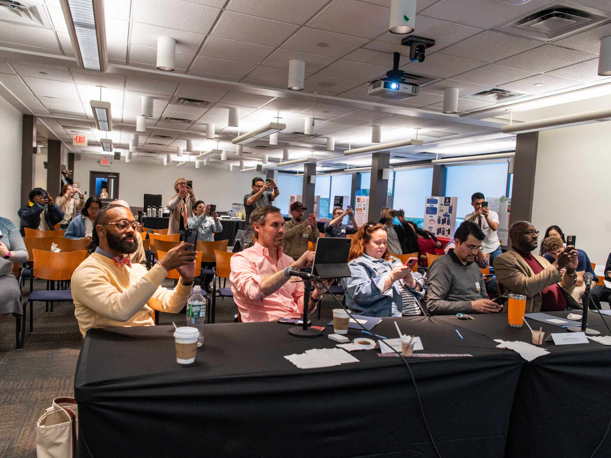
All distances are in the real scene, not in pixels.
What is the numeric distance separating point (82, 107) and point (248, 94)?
13.3 ft

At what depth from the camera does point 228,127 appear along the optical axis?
1018 cm

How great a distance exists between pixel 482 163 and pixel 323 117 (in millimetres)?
6230

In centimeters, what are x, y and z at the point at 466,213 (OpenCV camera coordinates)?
(507, -49, 1379)

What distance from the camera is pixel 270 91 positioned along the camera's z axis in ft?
21.8

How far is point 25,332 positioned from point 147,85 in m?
4.26

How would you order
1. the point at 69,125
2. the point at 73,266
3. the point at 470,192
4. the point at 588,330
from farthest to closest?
the point at 470,192 → the point at 69,125 → the point at 73,266 → the point at 588,330

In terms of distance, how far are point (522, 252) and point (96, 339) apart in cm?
282

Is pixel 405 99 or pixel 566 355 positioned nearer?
pixel 566 355

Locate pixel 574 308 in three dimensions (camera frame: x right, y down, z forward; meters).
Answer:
(2.05, 0.61, 3.34)

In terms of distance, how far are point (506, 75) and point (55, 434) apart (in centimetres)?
588

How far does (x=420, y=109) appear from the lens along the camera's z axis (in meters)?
7.36

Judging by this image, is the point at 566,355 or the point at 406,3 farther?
the point at 406,3

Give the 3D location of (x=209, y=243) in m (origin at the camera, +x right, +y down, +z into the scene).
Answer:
(-1.13, 0.17, 5.10)

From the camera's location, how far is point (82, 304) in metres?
1.79

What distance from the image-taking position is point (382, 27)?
422 cm

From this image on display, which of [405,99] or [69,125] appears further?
[69,125]

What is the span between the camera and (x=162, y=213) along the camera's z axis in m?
12.6

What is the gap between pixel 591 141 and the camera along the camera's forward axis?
6.74 metres

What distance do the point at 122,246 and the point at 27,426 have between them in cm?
132

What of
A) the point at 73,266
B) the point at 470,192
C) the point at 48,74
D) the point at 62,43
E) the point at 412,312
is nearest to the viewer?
the point at 412,312

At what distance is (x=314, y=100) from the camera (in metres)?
7.10

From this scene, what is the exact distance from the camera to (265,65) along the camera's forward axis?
5.57 meters
